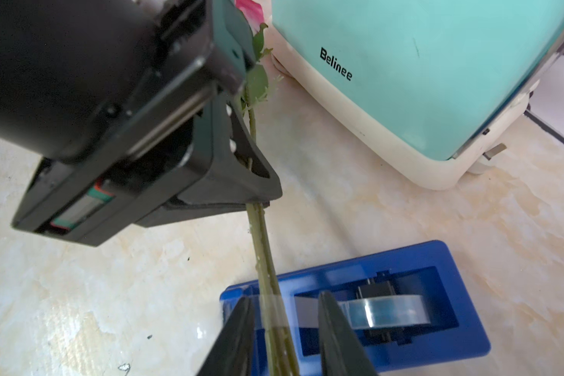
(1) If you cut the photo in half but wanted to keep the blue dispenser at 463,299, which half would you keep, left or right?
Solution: right
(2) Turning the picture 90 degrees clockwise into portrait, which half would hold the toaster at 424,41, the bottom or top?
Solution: bottom
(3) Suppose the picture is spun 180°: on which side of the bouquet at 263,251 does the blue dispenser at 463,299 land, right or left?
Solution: left
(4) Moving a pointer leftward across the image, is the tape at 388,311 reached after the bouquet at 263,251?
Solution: no
